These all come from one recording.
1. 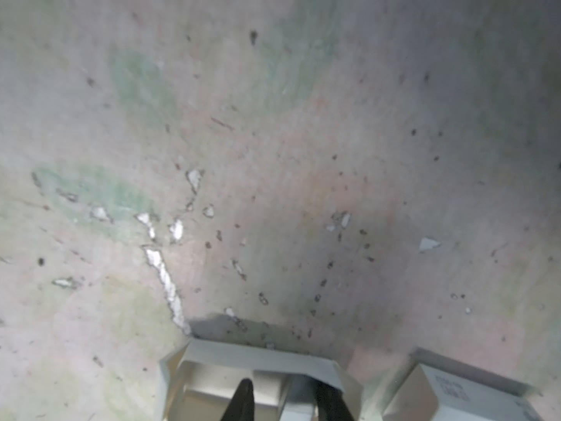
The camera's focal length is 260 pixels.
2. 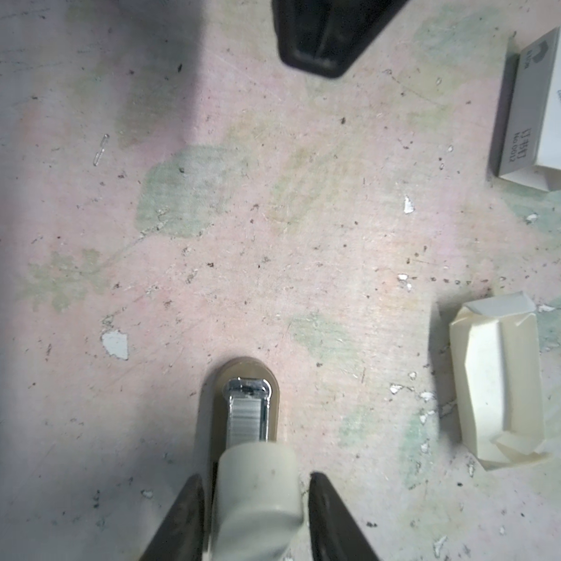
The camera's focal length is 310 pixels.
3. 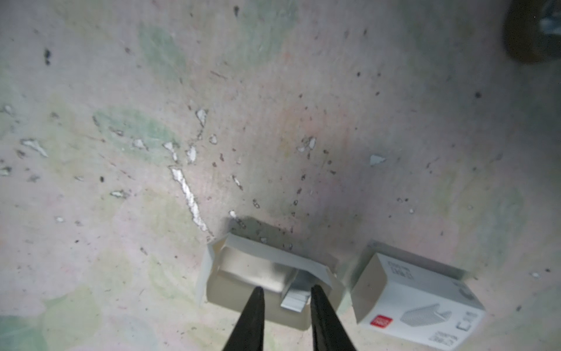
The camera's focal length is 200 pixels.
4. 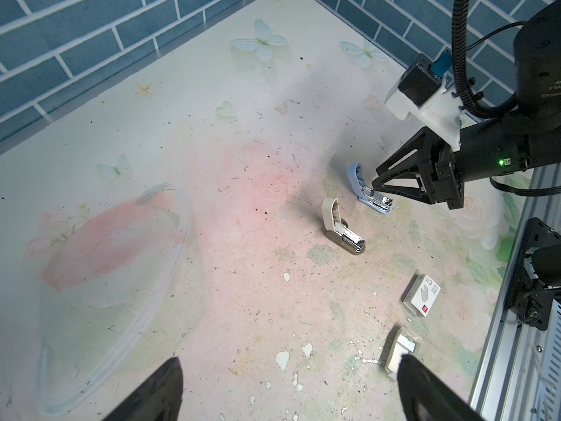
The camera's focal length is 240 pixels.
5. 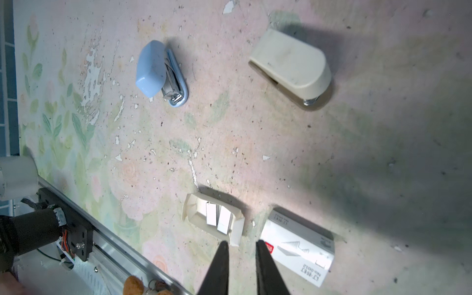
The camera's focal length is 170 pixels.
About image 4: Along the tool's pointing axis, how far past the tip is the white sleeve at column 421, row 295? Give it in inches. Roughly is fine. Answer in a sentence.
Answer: The approach depth from the fingertips to the white sleeve at column 421, row 295 is about 8 inches.
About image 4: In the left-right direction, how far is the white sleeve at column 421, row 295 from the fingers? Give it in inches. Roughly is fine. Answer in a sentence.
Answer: The horizontal offset in the image from the tool tip to the white sleeve at column 421, row 295 is 8 inches right.
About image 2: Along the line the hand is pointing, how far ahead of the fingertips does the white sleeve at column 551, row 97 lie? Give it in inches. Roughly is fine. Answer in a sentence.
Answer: The forward distance from the fingertips along the gripper's axis to the white sleeve at column 551, row 97 is 4 inches.
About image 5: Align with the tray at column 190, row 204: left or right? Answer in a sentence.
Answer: The side of the gripper that the tray at column 190, row 204 is on is the left.
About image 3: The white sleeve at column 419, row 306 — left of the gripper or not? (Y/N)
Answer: N
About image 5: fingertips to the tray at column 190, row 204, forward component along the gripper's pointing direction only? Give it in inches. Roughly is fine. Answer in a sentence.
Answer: Depth-wise, along the approach, the tray at column 190, row 204 lies in front of the fingers by 3 inches.
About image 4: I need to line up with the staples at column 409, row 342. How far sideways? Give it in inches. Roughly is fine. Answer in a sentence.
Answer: The left/right displacement of the staples at column 409, row 342 relative to the tool tip is 7 inches right.
